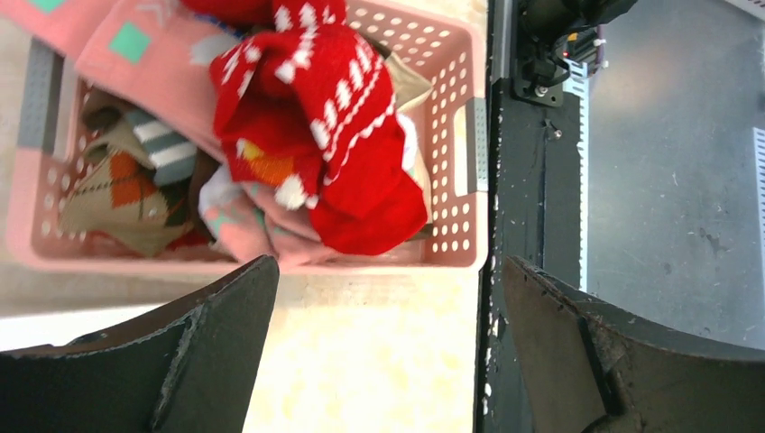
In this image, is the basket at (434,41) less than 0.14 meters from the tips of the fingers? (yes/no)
No.

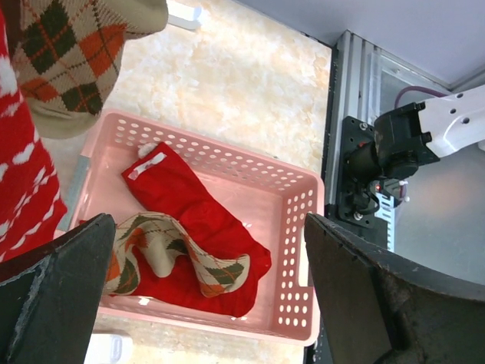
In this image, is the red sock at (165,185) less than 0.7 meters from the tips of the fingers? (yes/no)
Yes.

